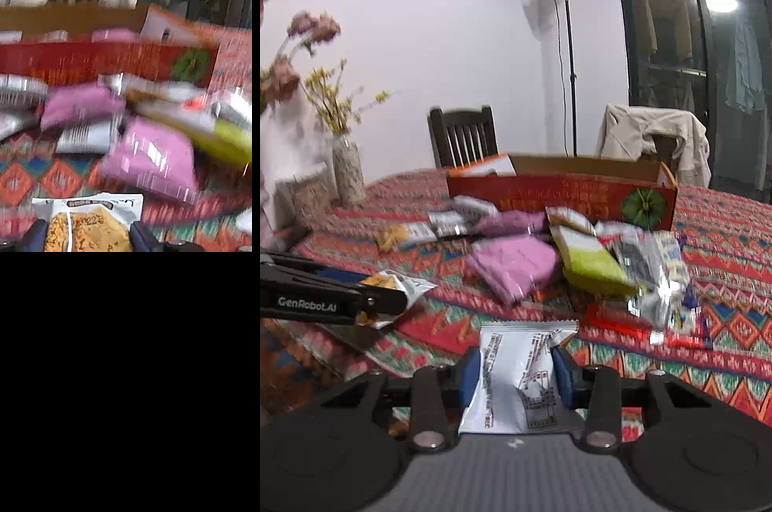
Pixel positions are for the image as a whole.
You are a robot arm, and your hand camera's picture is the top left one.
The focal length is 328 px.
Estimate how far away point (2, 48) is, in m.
0.318
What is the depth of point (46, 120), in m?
0.287
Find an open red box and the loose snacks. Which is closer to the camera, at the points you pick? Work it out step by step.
Open red box: pixel (80, 66), depth ≈ 35.3 cm
Loose snacks: pixel (146, 157), depth ≈ 24.1 cm
Depths: 24.1 < 35.3
Closer: loose snacks
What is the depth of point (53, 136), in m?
0.300
